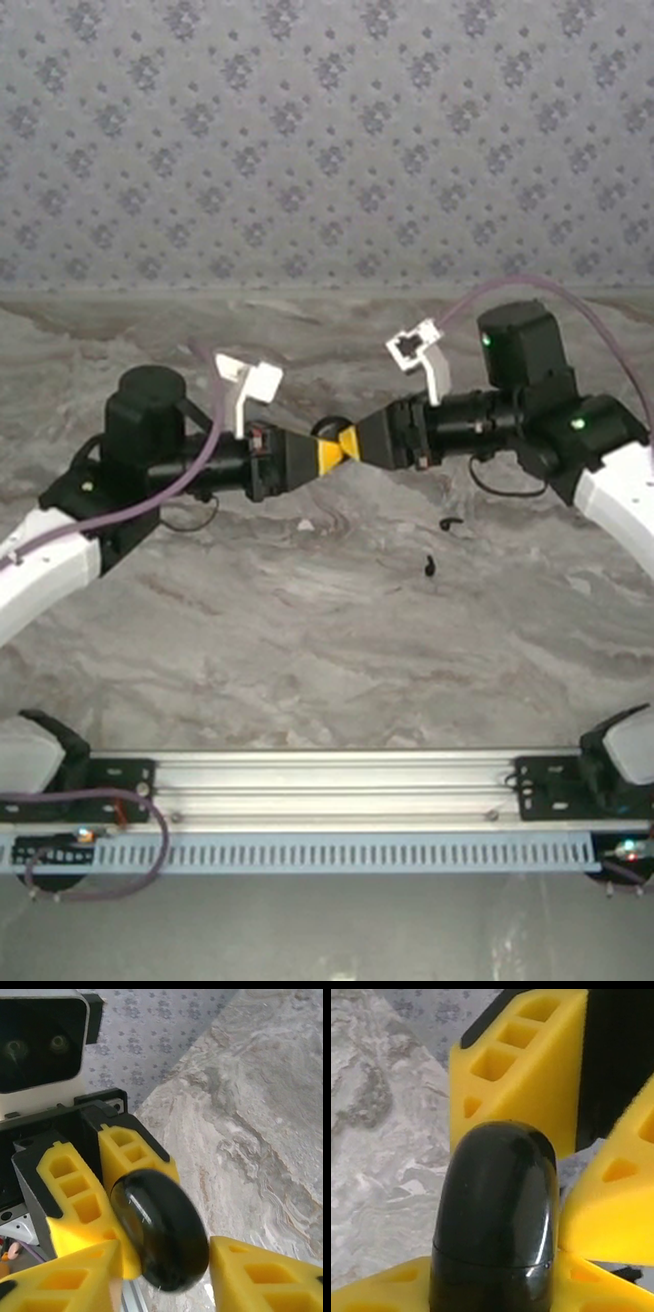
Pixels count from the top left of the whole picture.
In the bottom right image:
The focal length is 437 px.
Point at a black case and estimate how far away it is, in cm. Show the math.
Location: (494, 1262)
Endpoints: (433, 1246), (554, 1257)
Apparent size = sqrt((554 - 433)**2 + (1257 - 1246)**2) = 121 px
Physical size ~ 1.9 cm
Distance = focal length * physical size / apparent size = 437 * 1.9 / 121 = 6.9 cm
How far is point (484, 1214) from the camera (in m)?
0.065
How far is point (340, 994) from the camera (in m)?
0.599
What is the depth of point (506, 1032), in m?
0.123
